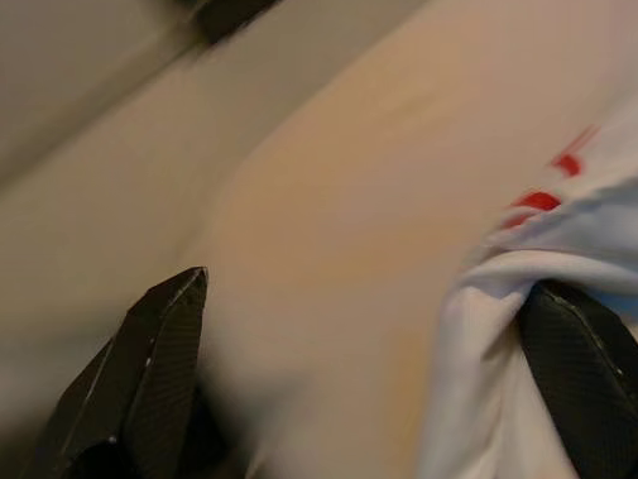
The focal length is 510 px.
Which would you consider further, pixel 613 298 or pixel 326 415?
pixel 326 415

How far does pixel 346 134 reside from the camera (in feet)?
0.988

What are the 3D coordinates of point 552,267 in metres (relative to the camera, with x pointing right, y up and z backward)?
(0.043, -0.005, -0.095)

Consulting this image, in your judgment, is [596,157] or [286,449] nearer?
[596,157]

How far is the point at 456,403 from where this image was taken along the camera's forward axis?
101mm

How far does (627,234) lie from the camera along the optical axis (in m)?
0.093

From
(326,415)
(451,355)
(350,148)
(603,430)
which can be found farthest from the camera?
(350,148)

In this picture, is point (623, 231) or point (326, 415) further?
point (326, 415)

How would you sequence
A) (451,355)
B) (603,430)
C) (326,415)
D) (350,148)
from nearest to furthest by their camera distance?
(603,430)
(451,355)
(326,415)
(350,148)

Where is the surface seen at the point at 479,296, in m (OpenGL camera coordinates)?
(0.031, -0.011, -0.100)

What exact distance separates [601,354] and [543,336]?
0.044ft

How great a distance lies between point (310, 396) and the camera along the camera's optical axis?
21.7 centimetres

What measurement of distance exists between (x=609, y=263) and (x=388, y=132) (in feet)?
0.668

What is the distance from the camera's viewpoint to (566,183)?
9.9 cm

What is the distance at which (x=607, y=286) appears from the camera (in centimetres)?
9.7

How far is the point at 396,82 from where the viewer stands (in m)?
0.310

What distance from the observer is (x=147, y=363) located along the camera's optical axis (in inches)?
3.04

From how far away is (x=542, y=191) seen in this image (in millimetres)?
101

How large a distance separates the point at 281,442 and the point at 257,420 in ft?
0.053

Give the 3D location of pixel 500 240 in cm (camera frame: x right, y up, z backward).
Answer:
(3.5, 0.0, -10.1)

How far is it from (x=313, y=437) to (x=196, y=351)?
0.406ft

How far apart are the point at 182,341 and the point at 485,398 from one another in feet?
0.194
